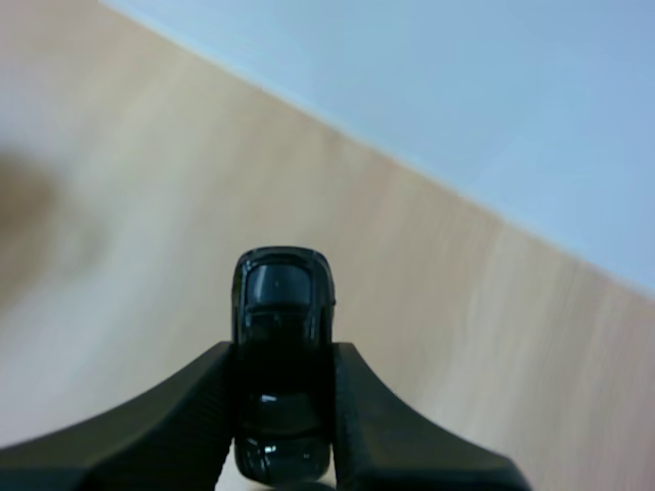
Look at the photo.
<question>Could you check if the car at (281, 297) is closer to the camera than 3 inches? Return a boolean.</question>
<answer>false</answer>
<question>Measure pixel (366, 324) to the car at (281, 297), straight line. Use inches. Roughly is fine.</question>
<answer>6 inches</answer>
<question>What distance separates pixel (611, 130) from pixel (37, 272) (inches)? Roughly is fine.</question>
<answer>13 inches</answer>
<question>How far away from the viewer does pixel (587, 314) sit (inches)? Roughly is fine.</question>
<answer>10 inches</answer>
